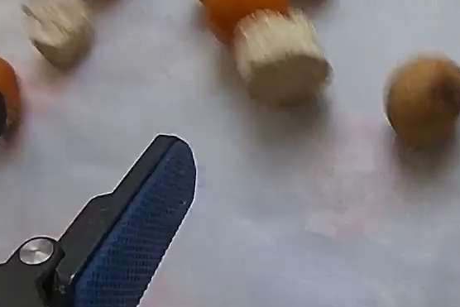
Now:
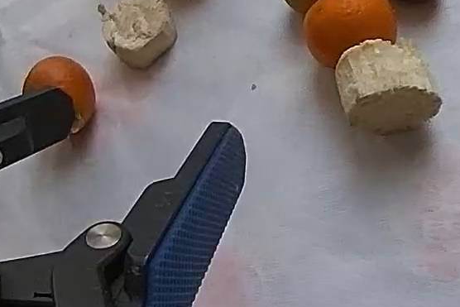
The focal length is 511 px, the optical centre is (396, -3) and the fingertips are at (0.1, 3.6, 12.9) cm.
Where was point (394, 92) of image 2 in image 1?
[286, 60]
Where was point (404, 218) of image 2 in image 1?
[306, 182]
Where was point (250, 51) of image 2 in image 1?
[161, 42]
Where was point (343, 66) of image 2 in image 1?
[240, 41]
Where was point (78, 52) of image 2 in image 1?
[6, 52]
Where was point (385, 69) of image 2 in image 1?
[277, 40]
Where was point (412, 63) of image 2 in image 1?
[302, 34]
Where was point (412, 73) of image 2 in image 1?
[302, 42]
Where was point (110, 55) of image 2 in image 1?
[35, 54]
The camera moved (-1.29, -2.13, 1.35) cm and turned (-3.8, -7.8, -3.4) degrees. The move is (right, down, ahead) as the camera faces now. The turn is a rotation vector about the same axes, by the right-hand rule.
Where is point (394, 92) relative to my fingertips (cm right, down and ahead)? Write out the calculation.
In image 1: (286, 60)
Lens distortion: small
Without the rotation = (286, 60) rotated by (3.8, 7.8, 3.4) degrees = (355, 20)
Parallax in y = 20 - 92 = -72 px
Pixels from centre = 20 - (-3) = 23 px
Depth = (focal length * move down - pixels from centre * move ahead) / parallax = (511 * (-2.13) - 23 * 1.35) / (-72) = (-1088.43 - 31.05) / (-72) = -1119.48 / (-72) = 15.5 cm
Right of the camera = (x - centre x) * depth / focal length = (394 - 396) * 15.5 / 511 = -0.1 cm
Down from the camera = (y - centre y) * depth / focal length = (92 - (-3)) * 15.5 / 511 = 2.9 cm
From the fingertips = (right, down, depth) - fingertips = (-0.1, 2.9, 15.5) - (0.1, 3.6, 12.9) = (-0.2, -0.7, 2.6) cm
Would closing now pinch that exact spot? no
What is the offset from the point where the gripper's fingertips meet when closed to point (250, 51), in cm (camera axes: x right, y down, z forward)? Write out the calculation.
In image 1: (161, 42)
Lens distortion: significant, but it mostly cancels in the depth
Without the rotation = (161, 42) rotated by (3.8, 7.8, 3.4) degrees = (240, -5)
Parallax in y = -5 - 51 = -56 px
Pixels from centre = -5 - (-3) = -2 px
Depth = (focal length * move down - pixels from centre * move ahead) / parallax = (511 * (-2.13) - (-2) * 1.35) / (-56) = (-1088.43 - (-2.7)) / (-56) = -1085.73 / (-56) = 19.4 cm
Right of the camera ≈ -5.8 cm
Down from the camera ≈ 2.1 cm
From the fingertips = (right, down, depth) - fingertips = (-5.8, 2.1, 19.4) - (0.1, 3.6, 12.9) = (-5.9, -1.5, 6.5) cm
Would closing now pinch that exact spot? no
